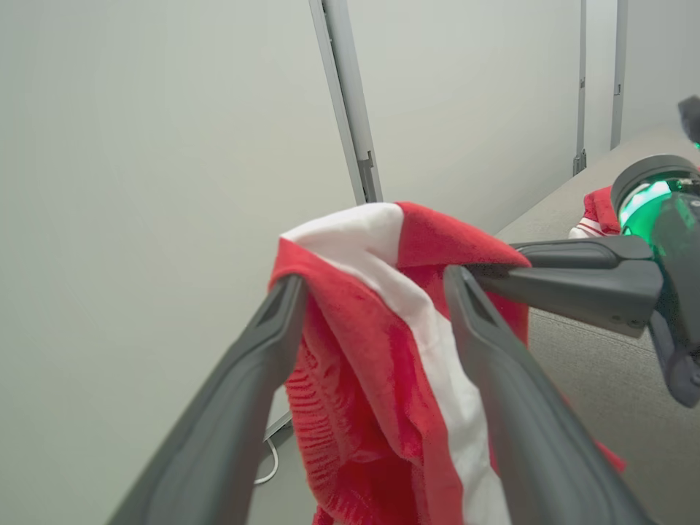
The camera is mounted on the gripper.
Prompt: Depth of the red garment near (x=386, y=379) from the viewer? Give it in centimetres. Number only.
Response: 12.0

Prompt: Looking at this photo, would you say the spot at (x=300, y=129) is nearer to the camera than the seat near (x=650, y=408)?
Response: No

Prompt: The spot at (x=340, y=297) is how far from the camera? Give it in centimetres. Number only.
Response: 11.0

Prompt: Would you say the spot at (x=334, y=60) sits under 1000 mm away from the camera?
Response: Yes

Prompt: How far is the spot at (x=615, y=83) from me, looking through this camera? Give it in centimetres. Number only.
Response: 118.3

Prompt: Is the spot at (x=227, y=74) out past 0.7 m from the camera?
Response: No

